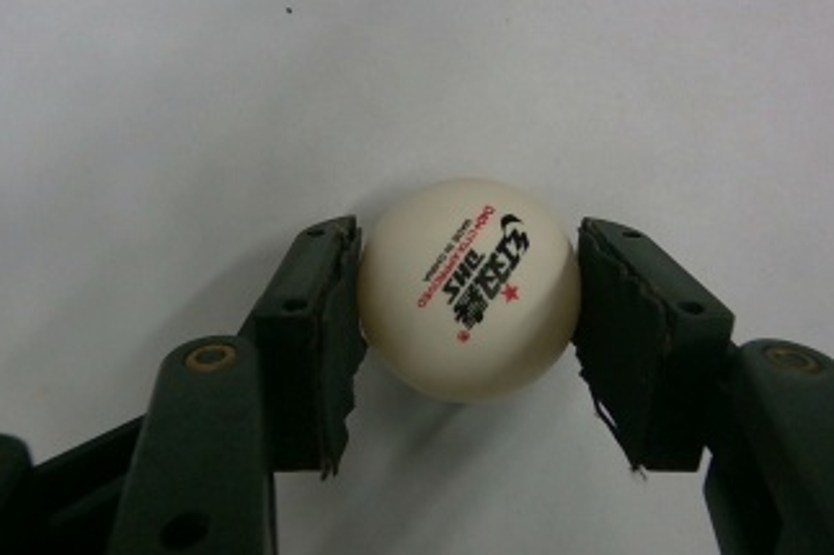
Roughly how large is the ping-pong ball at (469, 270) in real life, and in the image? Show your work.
Physical size ≈ 3.2 cm
Edge pixels: (469, 179), (469, 401)
Size in pixels = 401 − 179 = 222 px
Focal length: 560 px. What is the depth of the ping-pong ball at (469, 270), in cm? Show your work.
Depth = focal length × physical size / size in pixels = 560 × 3.2 / 222 = 8.1 cm
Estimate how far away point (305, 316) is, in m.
0.069
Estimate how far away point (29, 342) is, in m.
0.114
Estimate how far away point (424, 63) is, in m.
0.124
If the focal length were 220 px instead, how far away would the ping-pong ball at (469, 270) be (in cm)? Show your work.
Depth = focal length × physical size / size in pixels = 220 × 3.2 / 222 = 3.2 cm
